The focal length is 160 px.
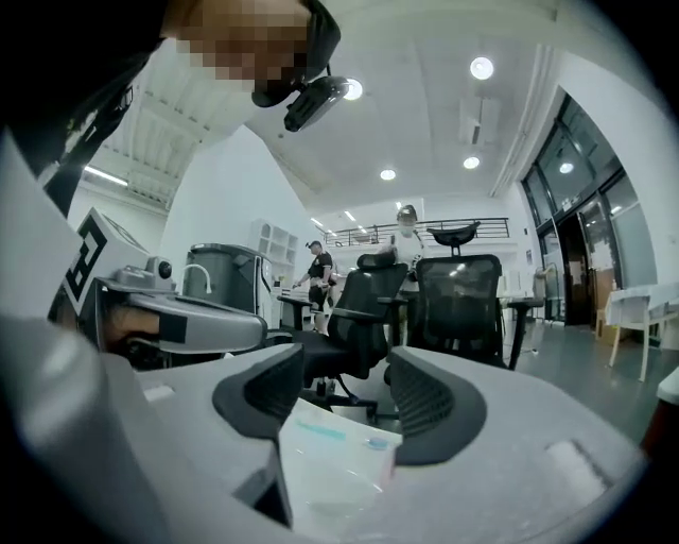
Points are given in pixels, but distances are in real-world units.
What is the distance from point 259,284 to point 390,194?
6.663 m

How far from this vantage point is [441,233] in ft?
3.158

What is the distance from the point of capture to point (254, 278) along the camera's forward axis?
1.257 m

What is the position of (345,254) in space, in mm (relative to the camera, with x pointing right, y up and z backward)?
(47, 596, -6265)

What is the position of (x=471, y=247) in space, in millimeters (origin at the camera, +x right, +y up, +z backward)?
(4099, 729, -4371)

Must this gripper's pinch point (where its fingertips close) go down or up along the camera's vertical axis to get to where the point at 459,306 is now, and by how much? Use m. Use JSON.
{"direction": "down", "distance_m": 0.159}

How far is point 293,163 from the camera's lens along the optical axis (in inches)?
207.82

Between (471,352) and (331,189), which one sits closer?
(471,352)

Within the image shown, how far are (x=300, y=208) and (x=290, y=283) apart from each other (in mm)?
1810

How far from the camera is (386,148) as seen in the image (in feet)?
14.369

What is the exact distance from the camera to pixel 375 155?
15.505 feet

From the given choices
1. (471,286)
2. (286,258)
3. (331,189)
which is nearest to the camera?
(471,286)

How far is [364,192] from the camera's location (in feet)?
21.508

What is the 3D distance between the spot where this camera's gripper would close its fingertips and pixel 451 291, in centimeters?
100.3

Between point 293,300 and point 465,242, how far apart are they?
1.213 meters

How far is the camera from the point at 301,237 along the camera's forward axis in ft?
11.981

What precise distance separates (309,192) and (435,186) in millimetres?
5397

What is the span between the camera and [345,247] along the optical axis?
6.291m

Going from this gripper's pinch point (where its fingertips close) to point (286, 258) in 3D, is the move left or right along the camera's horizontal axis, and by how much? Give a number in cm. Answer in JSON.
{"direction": "left", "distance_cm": 112.8}

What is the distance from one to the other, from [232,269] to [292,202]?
2.763 metres

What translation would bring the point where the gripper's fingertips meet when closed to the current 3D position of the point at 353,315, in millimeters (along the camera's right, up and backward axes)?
(41, -106, -445)

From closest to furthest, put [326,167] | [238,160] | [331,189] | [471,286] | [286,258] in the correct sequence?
[471,286] < [238,160] < [286,258] < [326,167] < [331,189]

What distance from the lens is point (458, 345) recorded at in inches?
29.69

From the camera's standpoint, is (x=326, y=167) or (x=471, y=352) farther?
(x=326, y=167)

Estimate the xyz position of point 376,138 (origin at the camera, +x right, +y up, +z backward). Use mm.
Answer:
(976, 4008, -4084)

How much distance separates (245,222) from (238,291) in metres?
1.761

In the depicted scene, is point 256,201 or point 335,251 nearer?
point 256,201
